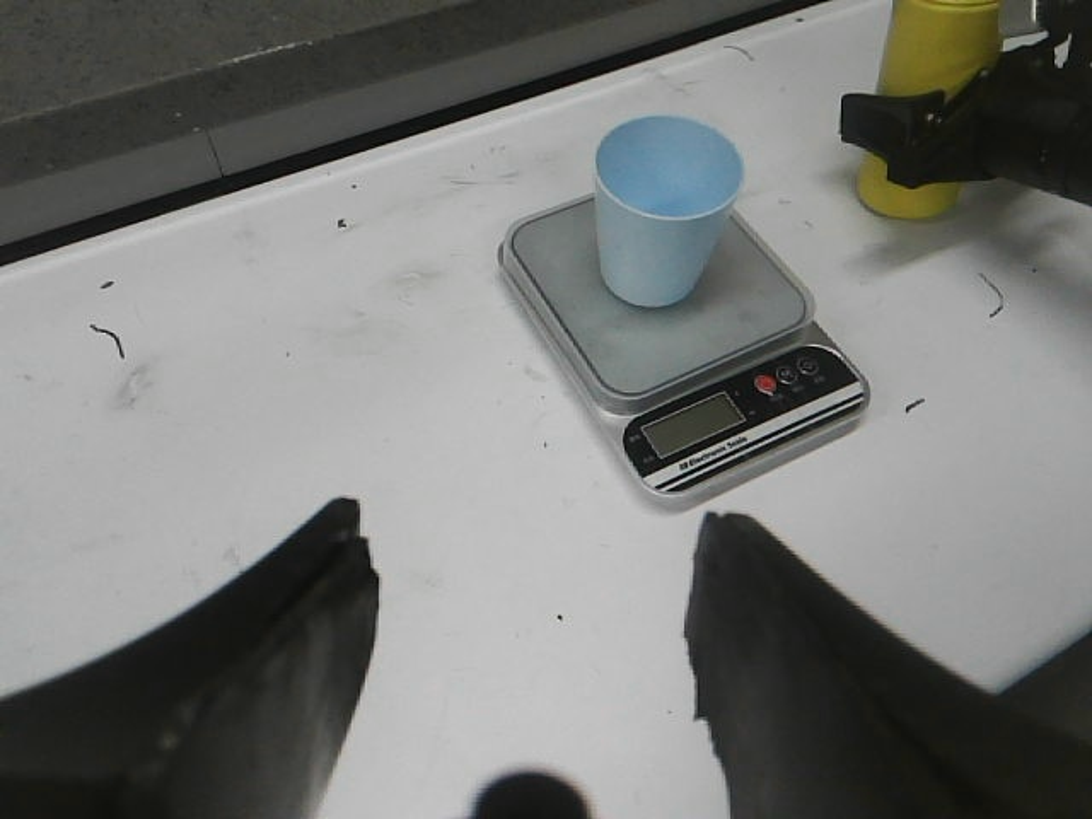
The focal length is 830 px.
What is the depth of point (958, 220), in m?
0.569
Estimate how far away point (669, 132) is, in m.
0.440
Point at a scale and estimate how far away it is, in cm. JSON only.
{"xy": [710, 388], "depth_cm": 45.6}
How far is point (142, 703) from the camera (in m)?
0.068
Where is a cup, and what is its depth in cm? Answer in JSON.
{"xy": [669, 171], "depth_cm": 45.7}
